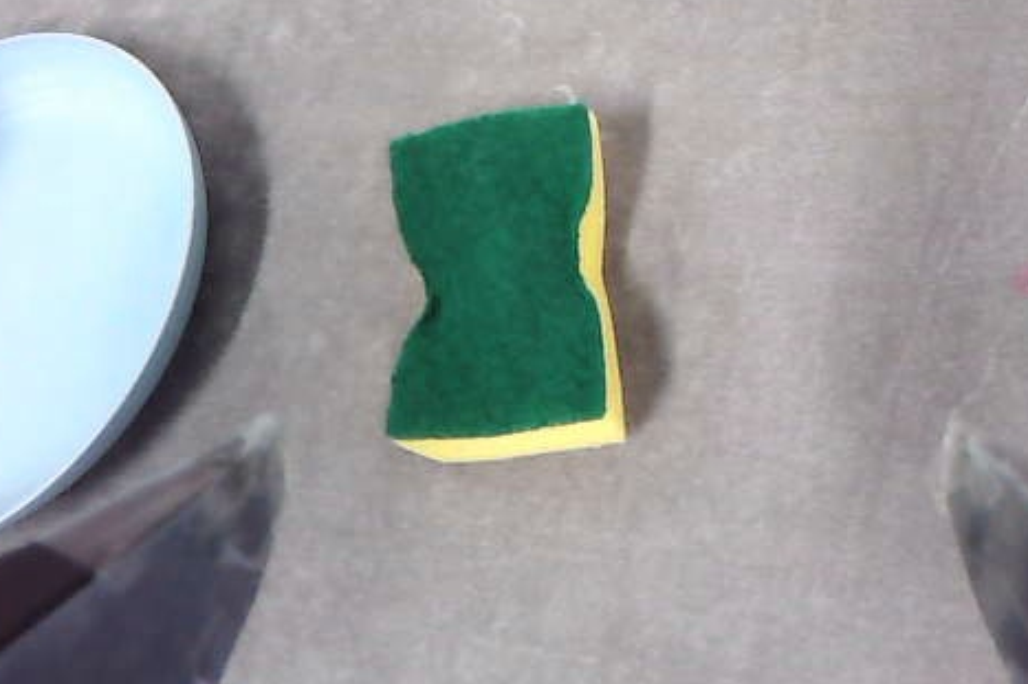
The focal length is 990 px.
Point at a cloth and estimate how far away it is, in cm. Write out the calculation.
Position in the image: (502, 284)
Edges: (480, 116), (509, 458)
Size in the image = sqrt((509 - 480)**2 + (458 - 116)**2) = 343 px
Physical size ~ 10.3 cm
Distance from the camera = focal length * physical size / size in the image = 990 * 10.3 / 343 = 29.7 cm
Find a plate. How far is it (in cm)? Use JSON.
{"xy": [29, 289], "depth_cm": 37.4}
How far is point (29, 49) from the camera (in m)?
0.39
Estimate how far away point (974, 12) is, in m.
0.31
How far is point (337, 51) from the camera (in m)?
0.38
